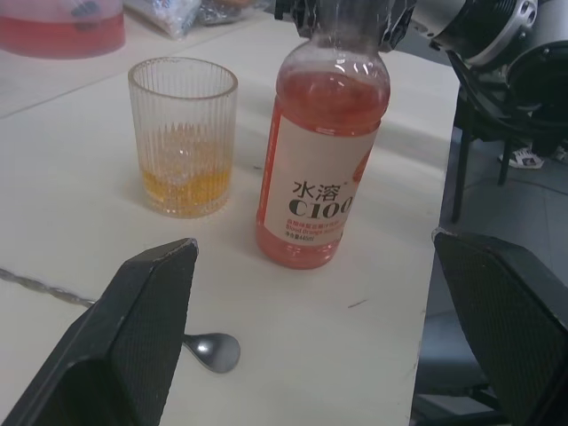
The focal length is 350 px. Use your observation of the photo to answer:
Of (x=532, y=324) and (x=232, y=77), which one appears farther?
(x=232, y=77)

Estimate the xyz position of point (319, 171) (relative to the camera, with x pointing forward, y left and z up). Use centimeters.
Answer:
(18.6, -1.9, 2.2)

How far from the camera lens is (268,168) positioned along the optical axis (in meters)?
0.205

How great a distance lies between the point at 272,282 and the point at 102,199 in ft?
0.463

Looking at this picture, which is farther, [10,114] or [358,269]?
[10,114]

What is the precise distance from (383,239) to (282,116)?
0.137m

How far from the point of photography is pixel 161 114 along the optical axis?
20.7 cm

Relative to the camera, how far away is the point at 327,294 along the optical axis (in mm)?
222

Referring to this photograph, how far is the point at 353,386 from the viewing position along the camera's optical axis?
0.586ft

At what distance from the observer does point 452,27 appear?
0.876ft

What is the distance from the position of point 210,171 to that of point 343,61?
11.8 centimetres

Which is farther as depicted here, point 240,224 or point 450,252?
point 240,224

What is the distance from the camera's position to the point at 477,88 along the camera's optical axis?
31.6cm

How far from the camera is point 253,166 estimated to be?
0.315 m

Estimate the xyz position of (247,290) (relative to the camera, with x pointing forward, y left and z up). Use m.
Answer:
(0.214, 0.022, -0.048)

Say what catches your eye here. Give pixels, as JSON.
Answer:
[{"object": "glass", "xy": [185, 135]}]

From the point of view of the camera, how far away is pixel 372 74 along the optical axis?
167 millimetres

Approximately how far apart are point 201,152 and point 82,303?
0.367 ft
